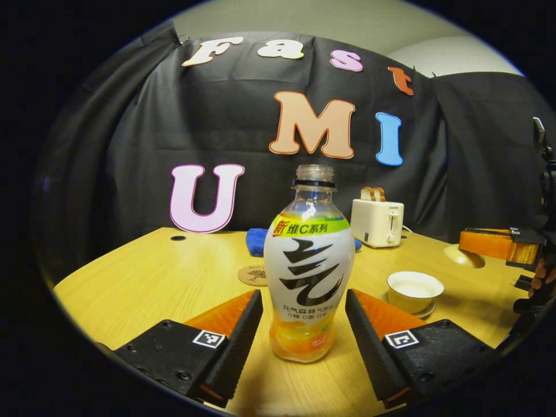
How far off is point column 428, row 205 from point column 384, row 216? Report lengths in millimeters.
488 millimeters
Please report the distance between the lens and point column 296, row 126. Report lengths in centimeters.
64.8 centimeters
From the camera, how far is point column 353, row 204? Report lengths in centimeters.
66.1 centimeters
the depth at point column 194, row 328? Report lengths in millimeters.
72 millimeters
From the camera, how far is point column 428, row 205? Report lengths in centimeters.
71.2 centimeters
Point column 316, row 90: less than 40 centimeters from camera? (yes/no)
No
